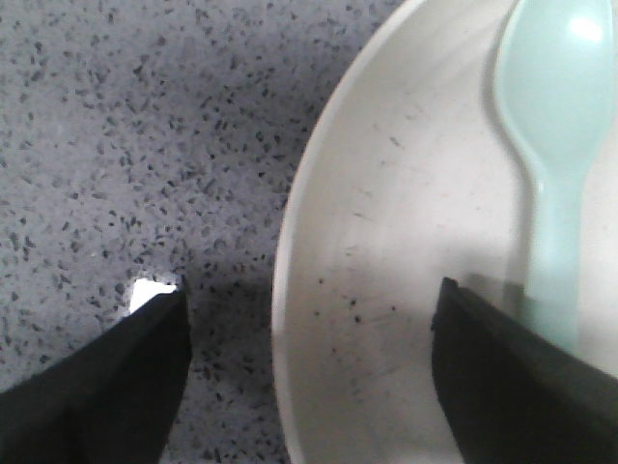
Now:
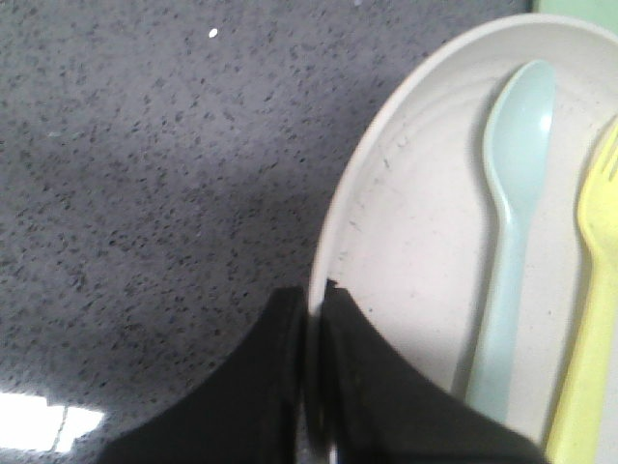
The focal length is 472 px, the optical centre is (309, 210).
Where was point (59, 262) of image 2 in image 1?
[259, 174]
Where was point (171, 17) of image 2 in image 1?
out of view
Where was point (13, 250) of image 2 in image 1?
[198, 156]
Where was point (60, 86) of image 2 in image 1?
out of view
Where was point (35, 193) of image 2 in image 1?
[221, 71]
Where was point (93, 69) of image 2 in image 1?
out of view
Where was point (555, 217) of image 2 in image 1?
out of view
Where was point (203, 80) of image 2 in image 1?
out of view
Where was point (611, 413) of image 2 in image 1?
out of view
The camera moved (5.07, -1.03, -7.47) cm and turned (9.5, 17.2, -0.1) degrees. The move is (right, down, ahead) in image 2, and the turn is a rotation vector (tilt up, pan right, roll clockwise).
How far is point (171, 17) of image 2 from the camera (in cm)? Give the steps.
Same point in image 1: out of view, so can't triangulate
Estimated depth ≈ 23.3 cm
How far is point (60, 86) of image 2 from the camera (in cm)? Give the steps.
Same point in image 1: out of view, so can't triangulate
Estimated depth ≈ 21.0 cm
